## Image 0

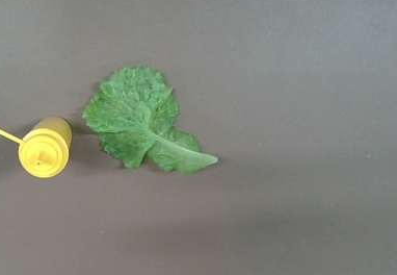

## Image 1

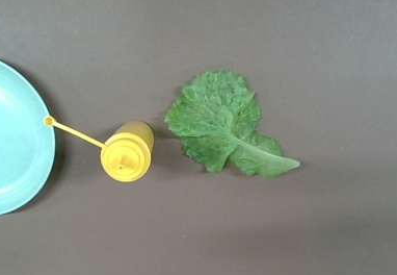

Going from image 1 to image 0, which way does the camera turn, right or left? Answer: Right
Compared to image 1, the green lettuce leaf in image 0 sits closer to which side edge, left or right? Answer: Left
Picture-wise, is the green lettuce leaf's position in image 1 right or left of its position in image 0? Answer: Right
